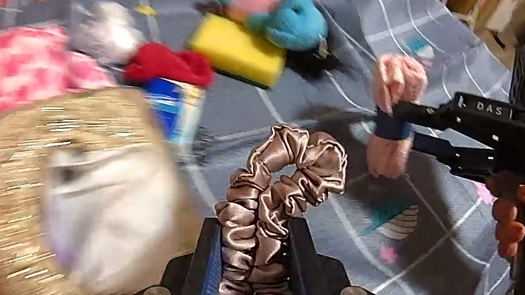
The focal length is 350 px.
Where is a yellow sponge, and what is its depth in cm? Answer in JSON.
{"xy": [236, 50], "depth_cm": 37.6}
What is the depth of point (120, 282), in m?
0.136
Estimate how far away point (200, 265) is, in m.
0.089
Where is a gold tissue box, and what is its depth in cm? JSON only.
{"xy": [73, 187], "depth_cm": 15.6}
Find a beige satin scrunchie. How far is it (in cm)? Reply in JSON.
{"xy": [276, 193], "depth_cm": 12.1}
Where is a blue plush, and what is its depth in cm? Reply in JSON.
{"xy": [296, 19], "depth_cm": 35.7}
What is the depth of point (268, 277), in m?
0.107
